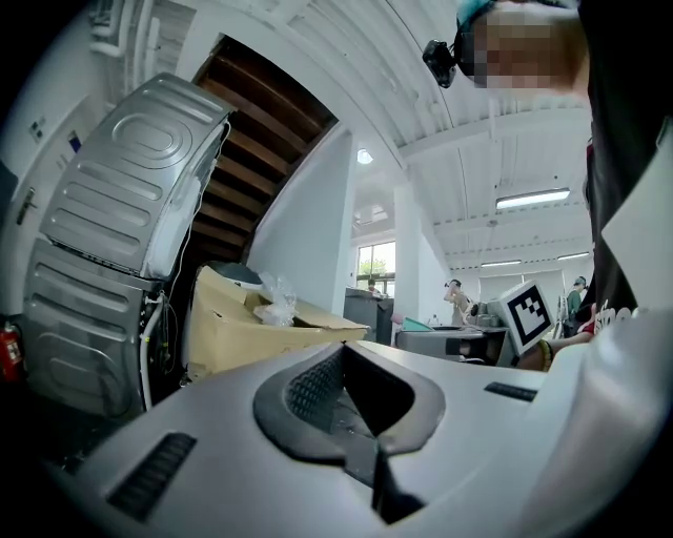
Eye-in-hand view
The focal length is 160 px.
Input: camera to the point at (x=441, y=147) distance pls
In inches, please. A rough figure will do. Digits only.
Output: 48
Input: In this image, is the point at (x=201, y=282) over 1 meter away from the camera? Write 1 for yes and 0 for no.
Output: 0
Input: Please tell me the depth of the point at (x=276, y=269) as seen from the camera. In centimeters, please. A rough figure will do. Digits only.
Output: 142
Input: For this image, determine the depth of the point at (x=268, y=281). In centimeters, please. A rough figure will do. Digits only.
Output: 53
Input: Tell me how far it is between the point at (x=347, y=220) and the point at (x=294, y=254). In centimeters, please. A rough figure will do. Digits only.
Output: 52
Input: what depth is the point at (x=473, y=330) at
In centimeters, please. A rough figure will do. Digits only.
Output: 15
